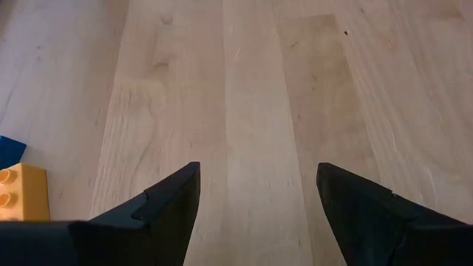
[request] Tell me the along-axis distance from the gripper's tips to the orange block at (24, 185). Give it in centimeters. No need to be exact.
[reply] about 3 centimeters
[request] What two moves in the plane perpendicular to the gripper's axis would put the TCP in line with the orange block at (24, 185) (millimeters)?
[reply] left 147 millimeters and down 26 millimeters
